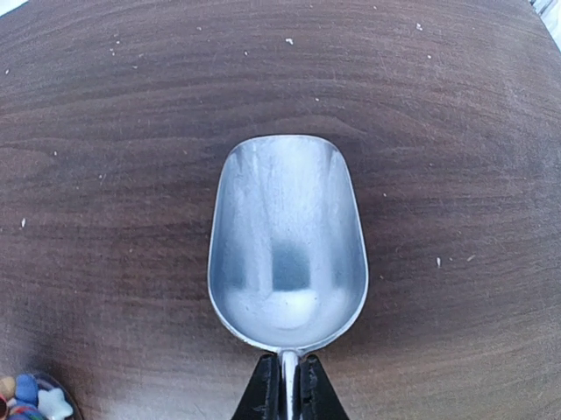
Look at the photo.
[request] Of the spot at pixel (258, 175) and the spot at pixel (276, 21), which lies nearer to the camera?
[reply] The spot at pixel (258, 175)
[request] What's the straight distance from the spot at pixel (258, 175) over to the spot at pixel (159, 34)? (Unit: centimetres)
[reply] 15.3 centimeters
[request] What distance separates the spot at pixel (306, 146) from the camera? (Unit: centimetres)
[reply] 13.8 centimeters
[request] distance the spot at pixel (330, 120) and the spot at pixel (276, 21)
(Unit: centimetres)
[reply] 9.4 centimeters
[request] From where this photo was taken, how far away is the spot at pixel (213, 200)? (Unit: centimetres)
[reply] 15.6 centimeters
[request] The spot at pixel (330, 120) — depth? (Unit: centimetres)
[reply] 17.0 centimeters
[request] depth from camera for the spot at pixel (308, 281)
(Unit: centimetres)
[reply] 12.3 centimeters
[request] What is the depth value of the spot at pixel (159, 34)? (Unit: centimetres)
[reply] 18.6 centimeters
